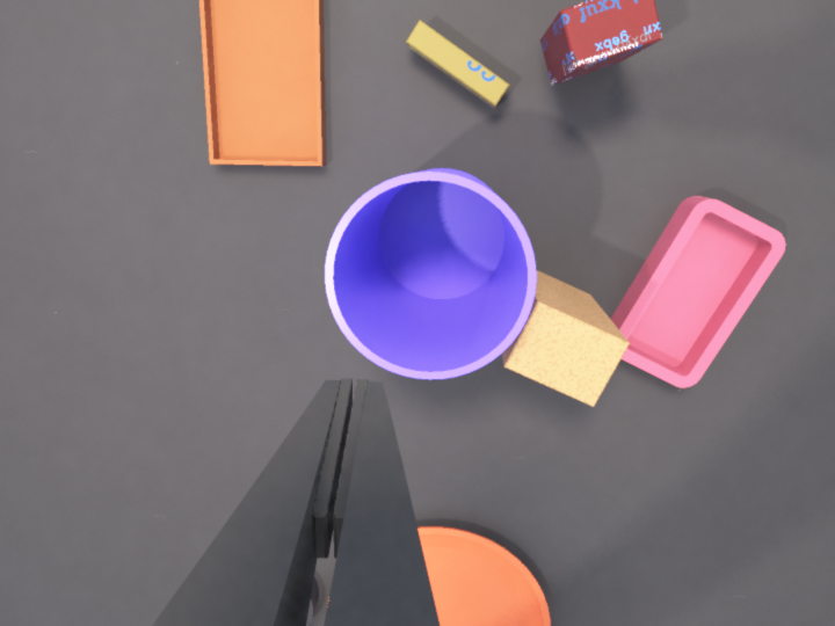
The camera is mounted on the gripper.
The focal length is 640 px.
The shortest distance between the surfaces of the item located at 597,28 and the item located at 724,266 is 3.5 inches.
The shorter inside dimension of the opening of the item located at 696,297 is 1.7 inches.
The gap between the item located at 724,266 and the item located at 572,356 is 0.7 inches.
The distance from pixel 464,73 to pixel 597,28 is 3.4 inches.
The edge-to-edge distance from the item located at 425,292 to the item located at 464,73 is 1.6 inches.
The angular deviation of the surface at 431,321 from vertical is 1 deg.
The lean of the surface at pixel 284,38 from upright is 90 deg.
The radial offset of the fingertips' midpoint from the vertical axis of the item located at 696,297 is 6.3 inches.
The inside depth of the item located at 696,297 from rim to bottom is 0.7 inches.
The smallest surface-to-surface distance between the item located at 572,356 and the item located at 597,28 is 4.1 inches.
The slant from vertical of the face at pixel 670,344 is 90 deg.
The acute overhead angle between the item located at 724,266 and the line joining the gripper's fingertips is 66 deg.
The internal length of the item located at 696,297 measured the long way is 3.6 inches.
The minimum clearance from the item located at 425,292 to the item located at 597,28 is 2.6 inches.
